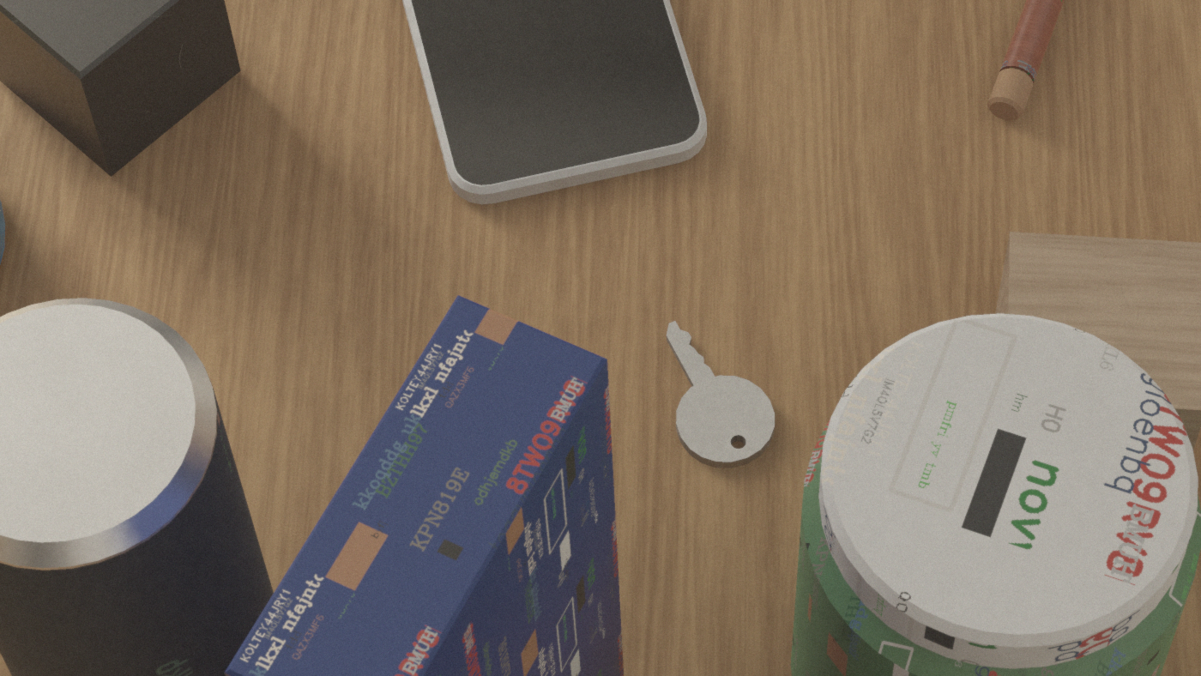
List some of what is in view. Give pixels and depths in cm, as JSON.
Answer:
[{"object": "key", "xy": [719, 411], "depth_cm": 75.1}]

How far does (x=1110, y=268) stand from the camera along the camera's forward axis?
2.353 feet

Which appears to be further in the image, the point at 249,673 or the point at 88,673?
the point at 88,673

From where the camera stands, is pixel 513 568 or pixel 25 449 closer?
pixel 513 568

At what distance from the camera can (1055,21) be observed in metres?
0.807

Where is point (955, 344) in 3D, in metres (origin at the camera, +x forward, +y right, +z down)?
(0.636, 0.078, 0.001)

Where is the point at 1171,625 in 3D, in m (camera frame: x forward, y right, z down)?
(0.628, 0.124, 0.062)

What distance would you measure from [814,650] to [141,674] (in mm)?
153

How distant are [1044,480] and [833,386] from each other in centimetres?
14.4

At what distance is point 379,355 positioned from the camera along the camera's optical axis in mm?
766

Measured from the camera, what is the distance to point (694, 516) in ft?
2.425

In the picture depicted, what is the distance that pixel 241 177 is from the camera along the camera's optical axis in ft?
2.610

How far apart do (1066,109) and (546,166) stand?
145mm

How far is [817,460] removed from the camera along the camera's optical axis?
64.3cm

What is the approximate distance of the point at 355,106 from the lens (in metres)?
0.806

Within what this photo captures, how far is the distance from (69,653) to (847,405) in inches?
7.13

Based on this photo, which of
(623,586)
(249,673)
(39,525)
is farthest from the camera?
(623,586)

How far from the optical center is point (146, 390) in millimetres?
622
